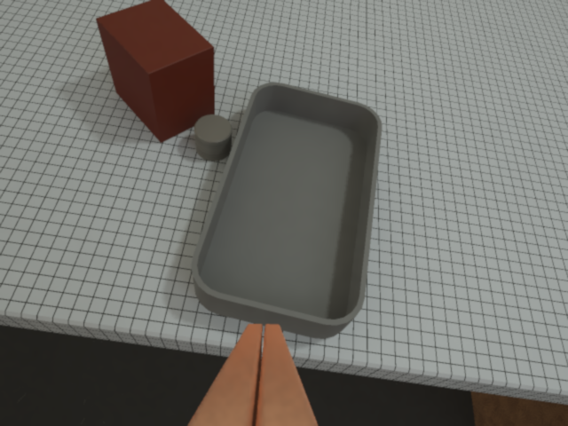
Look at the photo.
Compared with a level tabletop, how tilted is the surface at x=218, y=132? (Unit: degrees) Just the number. 0
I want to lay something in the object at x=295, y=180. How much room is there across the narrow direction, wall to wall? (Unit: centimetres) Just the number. 9.2
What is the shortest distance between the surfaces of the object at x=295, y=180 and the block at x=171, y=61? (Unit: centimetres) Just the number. 2.7
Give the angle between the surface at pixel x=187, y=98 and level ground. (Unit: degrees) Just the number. 90
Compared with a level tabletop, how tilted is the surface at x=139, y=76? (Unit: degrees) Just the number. 90
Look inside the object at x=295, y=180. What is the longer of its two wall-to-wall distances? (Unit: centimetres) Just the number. 16.7
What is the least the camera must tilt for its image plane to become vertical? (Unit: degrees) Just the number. 58
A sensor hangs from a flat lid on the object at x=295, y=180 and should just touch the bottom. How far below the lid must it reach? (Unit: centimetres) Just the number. 2.6
